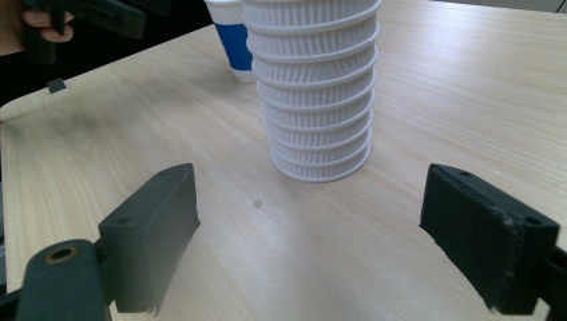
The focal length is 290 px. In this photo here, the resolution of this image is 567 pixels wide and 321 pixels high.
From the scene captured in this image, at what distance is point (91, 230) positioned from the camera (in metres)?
0.200

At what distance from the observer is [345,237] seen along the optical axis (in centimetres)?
17.0

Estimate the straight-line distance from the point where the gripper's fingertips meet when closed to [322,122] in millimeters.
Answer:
69

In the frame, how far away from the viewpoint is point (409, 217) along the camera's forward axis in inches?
6.85

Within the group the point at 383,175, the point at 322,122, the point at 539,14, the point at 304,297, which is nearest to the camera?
the point at 304,297

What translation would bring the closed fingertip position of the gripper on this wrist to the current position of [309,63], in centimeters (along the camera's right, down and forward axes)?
(0.5, -5.6, 3.7)

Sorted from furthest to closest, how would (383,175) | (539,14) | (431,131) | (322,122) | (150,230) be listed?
(539,14)
(431,131)
(383,175)
(322,122)
(150,230)

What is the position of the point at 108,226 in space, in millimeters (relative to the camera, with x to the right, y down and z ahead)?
(-38, 15, 64)

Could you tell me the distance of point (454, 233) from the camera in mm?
83

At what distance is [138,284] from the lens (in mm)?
67

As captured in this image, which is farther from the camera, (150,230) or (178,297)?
(178,297)

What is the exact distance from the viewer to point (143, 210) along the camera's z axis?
0.070 meters

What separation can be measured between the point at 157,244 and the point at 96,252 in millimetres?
12

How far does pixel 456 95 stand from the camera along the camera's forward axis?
0.261 meters

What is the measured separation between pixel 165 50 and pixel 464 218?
0.494 metres

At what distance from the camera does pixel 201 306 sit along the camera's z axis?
5.94 inches

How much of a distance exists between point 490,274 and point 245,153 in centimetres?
19.2

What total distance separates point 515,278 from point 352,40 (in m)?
0.120

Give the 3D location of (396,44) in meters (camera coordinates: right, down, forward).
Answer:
(0.140, -0.142, 0.356)

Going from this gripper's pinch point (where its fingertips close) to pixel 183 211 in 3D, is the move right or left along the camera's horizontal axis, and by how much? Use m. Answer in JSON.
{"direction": "left", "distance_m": 0.039}

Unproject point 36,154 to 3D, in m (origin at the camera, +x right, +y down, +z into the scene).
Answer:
(-0.246, -0.006, 0.289)

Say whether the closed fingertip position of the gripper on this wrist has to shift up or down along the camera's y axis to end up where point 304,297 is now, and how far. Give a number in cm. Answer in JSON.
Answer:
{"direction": "down", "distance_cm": 6.4}

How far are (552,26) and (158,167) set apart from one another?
0.457 meters

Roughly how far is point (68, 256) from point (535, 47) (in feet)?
1.380

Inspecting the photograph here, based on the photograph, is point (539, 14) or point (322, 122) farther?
point (539, 14)

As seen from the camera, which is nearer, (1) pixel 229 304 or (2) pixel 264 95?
(1) pixel 229 304

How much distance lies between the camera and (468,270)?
78 millimetres
